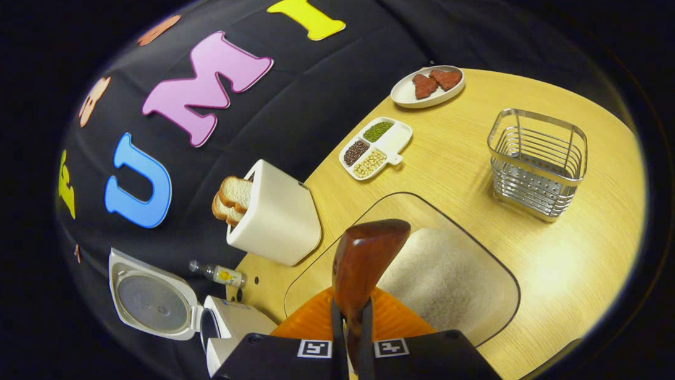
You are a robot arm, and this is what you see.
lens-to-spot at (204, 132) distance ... 44.5 centimeters
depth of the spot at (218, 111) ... 43.9 centimeters
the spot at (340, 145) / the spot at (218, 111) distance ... 37.9 centimeters
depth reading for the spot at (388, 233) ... 8.3 centimeters
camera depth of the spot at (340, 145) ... 53.0 centimeters
